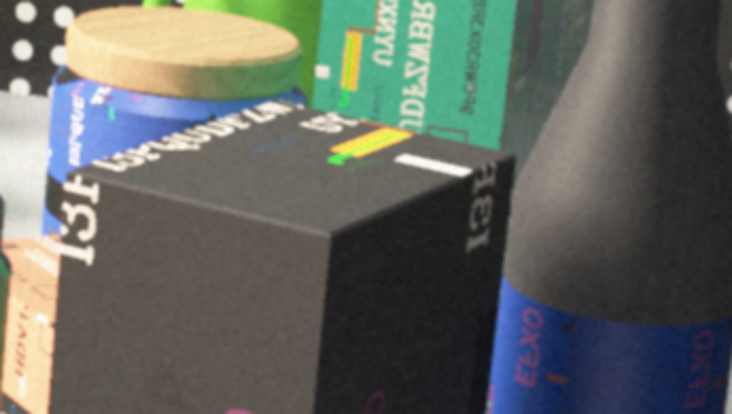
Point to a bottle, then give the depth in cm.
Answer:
(624, 266), 69.4 cm

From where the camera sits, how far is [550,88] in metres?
0.940

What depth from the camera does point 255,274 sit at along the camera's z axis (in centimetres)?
59.9

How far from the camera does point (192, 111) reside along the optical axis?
961mm

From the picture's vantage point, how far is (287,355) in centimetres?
59.9

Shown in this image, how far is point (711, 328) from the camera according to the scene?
0.707 metres

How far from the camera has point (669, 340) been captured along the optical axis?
701 mm
